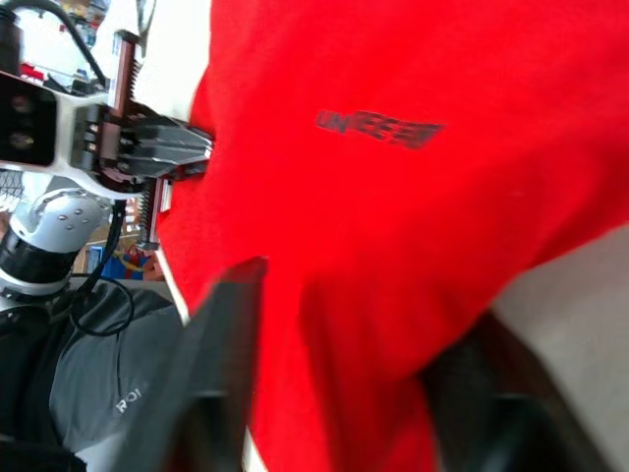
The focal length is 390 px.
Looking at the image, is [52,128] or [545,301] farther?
[52,128]

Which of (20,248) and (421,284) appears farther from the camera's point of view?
(20,248)

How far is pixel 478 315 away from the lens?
0.07 meters

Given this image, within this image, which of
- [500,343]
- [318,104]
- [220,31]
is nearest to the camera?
[500,343]

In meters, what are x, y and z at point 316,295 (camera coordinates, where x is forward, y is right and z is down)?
(0.097, 0.000, 0.016)

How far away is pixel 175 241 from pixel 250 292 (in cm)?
14.0

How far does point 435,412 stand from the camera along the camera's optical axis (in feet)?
0.22

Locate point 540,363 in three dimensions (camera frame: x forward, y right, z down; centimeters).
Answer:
(6.2, 3.6, 2.1)

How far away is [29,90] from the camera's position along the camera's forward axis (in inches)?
8.21

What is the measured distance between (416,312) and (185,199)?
6.52 inches

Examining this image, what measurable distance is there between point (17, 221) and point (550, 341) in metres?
0.39

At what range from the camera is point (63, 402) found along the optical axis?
2.006 ft

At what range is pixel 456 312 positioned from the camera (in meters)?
0.07

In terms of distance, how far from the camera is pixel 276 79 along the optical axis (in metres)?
0.16

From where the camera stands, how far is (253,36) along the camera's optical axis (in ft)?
0.57

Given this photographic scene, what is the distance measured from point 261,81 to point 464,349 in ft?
0.46

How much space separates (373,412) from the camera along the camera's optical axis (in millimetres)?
76
